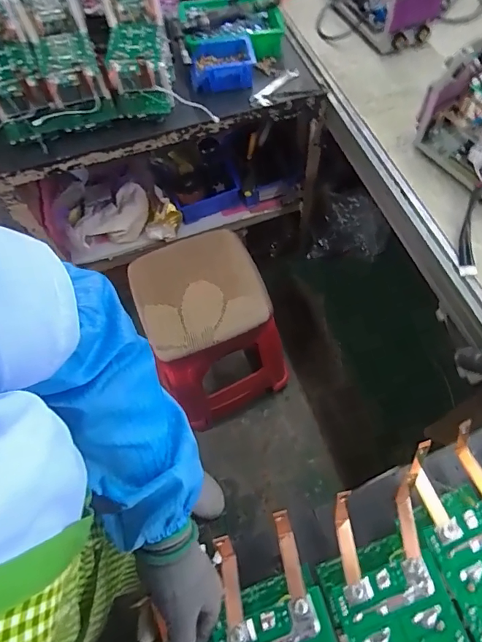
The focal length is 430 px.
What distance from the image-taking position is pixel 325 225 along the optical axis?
152.2 centimetres

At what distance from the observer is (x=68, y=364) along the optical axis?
34.3 cm

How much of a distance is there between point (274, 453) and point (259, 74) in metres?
1.057

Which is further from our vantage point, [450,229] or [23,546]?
[450,229]

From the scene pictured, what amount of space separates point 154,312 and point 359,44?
0.846 meters

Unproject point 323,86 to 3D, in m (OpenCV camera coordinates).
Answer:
(0.193, -0.549, 0.938)

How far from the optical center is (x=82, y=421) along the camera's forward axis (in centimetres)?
37.4

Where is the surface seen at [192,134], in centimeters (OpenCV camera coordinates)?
(-10.7, -42.5, 94.3)

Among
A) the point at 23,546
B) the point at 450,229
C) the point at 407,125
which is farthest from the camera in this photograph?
the point at 407,125

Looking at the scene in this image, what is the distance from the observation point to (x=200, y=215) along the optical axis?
4.254 feet

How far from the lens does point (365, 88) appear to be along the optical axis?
94.3 centimetres

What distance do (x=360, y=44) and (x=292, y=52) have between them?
193mm

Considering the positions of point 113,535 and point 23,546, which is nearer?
point 23,546

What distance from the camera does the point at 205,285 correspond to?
3.372 ft

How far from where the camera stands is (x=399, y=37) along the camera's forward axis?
3.201ft

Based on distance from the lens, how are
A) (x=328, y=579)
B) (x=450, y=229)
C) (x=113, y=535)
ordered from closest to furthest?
(x=113, y=535)
(x=328, y=579)
(x=450, y=229)

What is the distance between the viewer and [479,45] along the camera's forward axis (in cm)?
67.2

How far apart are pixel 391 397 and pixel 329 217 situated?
642mm

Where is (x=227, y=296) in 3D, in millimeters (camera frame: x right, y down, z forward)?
(-27, -64, 1011)

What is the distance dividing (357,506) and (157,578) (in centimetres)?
29.1

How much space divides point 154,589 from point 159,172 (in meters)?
1.091

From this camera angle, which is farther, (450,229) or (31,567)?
(450,229)

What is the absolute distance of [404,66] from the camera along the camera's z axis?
3.202 feet
